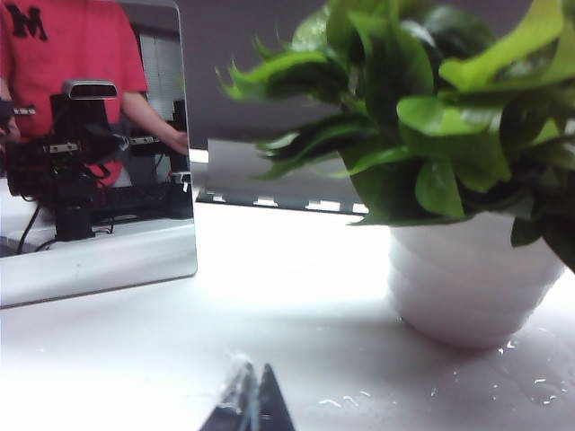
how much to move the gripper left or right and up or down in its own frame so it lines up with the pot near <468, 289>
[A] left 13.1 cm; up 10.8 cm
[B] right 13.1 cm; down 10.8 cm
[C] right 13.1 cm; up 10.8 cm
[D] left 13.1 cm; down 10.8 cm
B
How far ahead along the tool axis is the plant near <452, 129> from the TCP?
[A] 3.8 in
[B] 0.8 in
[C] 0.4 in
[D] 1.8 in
A
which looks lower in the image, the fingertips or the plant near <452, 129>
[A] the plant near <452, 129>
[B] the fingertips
B
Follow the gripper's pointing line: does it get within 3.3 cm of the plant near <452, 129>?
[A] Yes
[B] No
B
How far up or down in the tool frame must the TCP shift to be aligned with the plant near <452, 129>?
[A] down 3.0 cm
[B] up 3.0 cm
B
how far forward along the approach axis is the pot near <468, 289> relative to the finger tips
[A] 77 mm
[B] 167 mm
B
